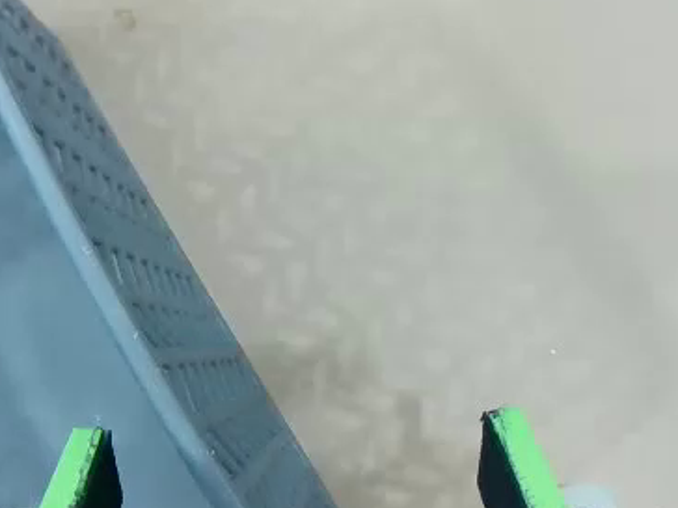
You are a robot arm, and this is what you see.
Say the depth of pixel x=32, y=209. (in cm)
26.1 cm
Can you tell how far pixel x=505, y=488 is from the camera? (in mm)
112 mm
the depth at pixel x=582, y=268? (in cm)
24.8 cm
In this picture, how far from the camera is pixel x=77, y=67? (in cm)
26.9 cm
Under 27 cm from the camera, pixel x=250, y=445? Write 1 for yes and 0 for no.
1
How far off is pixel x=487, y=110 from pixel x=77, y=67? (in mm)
172 mm
